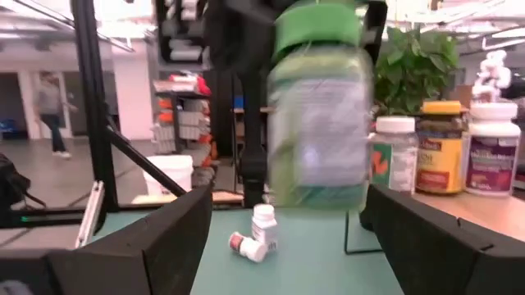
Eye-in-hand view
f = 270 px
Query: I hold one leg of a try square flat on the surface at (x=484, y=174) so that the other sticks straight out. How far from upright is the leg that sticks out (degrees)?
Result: 87 degrees.
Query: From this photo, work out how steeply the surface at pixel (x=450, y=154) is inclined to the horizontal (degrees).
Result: 87 degrees.
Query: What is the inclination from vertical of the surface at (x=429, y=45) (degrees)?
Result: 29 degrees.
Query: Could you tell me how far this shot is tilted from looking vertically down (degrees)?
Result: 79 degrees.
